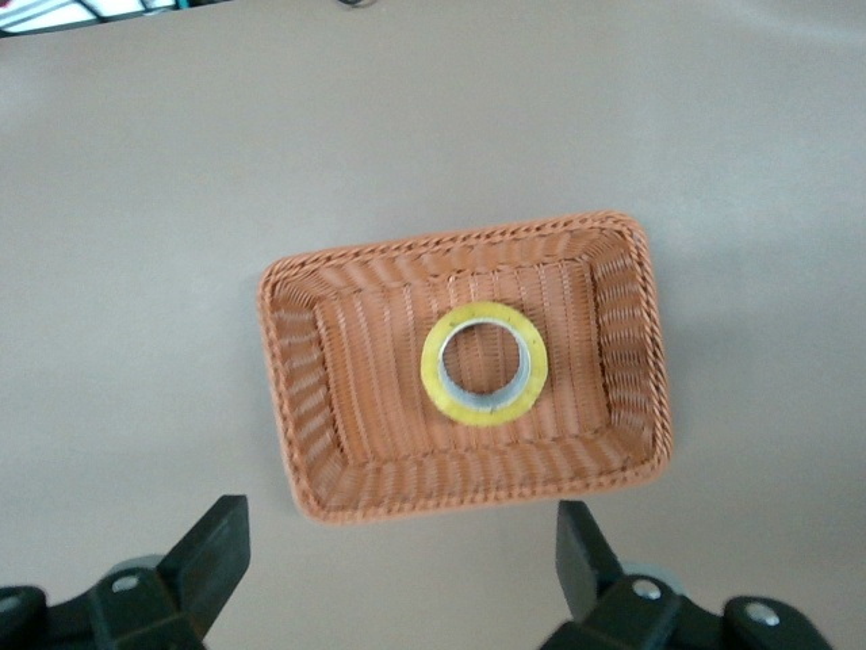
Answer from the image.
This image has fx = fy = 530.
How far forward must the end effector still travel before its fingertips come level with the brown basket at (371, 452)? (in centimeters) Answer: 36.1
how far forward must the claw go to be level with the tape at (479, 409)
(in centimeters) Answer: 31.4
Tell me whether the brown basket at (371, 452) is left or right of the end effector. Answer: left
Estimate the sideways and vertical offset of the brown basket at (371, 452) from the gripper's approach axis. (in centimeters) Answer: left 5.7 and down 9.3
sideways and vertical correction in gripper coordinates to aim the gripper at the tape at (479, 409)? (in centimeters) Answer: right 4.9 and down 3.7
